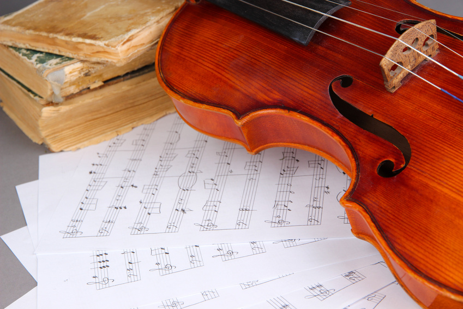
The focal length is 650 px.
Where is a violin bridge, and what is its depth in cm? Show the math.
Pixel: (408, 53)
Endpoints: (384, 85), (435, 21)
Size in pixels = √((435 - 384)² + (85 - 21)²) = 82 px
Physical size ≈ 4.1 cm
Depth = focal length · physical size / size in pixels = 650 · 4.1 / 82 = 32.5 cm
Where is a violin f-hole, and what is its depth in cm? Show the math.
Pixel: (371, 128)
Endpoints: (332, 81), (405, 167)
Size in pixels = √((405 - 332)² + (167 - 81)²) = 113 px
Physical size ≈ 5.6 cm
Depth = focal length · physical size / size in pixels = 650 · 5.6 / 113 = 32.2 cm
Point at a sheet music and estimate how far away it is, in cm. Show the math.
Pixel: (192, 193)
Endpoints: (44, 202), (343, 189)
Size in pixels = √((343 - 44)² + (202 - 189)²) = 299 px
Physical size ≈ 18.3 cm
Depth = focal length · physical size / size in pixels = 650 · 18.3 / 299 = 39.8 cm
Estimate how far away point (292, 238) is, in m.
0.365
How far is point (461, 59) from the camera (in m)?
0.336
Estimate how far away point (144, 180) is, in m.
0.419
